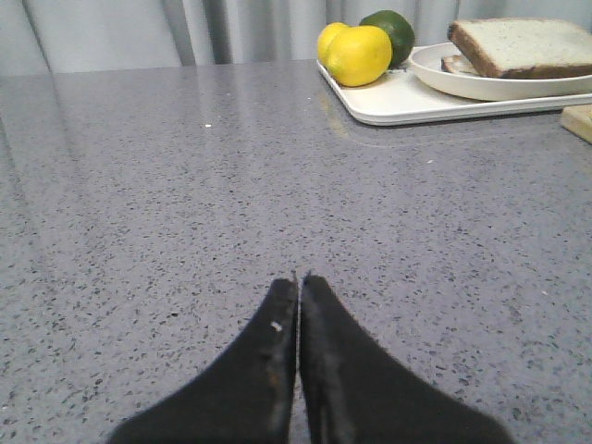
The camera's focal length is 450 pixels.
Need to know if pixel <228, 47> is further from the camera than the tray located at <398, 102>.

Yes.

